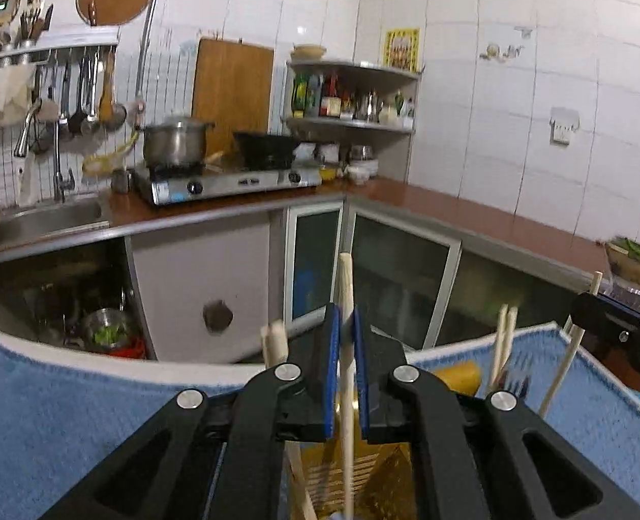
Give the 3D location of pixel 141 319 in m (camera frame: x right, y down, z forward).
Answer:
(-0.590, 0.206, 0.906)

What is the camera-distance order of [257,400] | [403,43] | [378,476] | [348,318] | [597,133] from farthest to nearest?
[403,43], [597,133], [378,476], [348,318], [257,400]

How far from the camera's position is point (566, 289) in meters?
0.76

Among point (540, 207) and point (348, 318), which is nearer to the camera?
point (348, 318)

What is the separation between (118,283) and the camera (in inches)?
44.52

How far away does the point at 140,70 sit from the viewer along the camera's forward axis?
1.00 m

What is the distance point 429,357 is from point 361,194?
40.38 inches

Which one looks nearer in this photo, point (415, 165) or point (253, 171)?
point (253, 171)

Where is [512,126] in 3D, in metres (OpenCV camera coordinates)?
(0.929, -0.638, 1.219)

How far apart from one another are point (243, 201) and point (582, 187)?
1466 mm

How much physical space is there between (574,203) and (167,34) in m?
2.03

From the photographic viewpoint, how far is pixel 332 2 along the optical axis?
1.49 metres

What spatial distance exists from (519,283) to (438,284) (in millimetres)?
310

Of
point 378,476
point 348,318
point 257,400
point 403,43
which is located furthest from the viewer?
point 403,43

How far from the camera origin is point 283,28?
4.547ft

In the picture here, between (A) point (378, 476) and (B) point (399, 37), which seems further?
(B) point (399, 37)

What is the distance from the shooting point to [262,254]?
1.25m

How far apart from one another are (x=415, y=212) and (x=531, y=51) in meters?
1.06

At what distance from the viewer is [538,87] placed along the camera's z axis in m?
1.05

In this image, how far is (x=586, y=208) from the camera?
104.4cm

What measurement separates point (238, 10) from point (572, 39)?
1.67 meters

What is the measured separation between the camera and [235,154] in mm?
1435

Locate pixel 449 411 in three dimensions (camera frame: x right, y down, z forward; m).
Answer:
(0.030, 0.037, 0.064)
